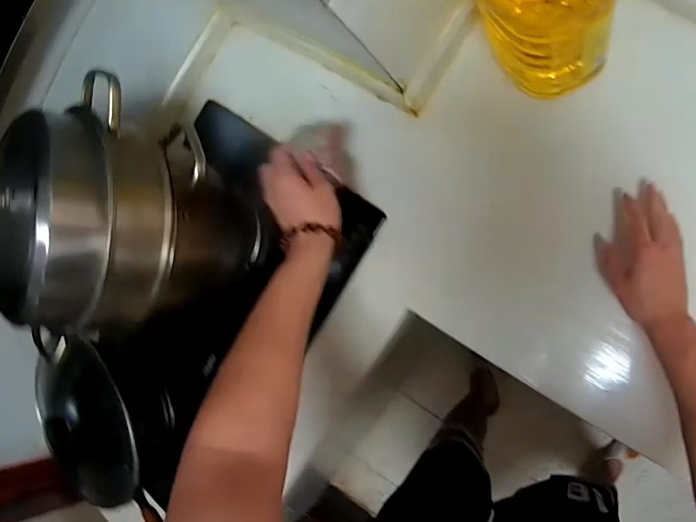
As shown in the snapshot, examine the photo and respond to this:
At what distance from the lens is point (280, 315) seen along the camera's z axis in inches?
17.02

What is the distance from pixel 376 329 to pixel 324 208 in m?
0.233

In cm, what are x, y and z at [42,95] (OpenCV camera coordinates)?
(-49.0, -24.7, 59.6)

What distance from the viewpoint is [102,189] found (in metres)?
0.419

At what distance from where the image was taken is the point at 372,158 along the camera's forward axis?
687 millimetres

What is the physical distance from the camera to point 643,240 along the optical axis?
451 mm

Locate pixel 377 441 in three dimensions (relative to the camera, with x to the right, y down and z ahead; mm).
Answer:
(81, 565, 1395)

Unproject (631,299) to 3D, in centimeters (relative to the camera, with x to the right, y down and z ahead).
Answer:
(30.3, 4.6, 44.2)

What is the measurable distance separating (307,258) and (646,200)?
403mm

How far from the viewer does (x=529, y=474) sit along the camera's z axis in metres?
1.323

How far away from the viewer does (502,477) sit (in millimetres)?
1392

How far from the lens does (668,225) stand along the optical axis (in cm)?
45.6

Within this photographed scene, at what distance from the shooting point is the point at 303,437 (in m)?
0.717

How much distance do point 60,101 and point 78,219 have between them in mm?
379

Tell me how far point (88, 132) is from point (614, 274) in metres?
0.600

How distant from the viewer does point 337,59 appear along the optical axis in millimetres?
701
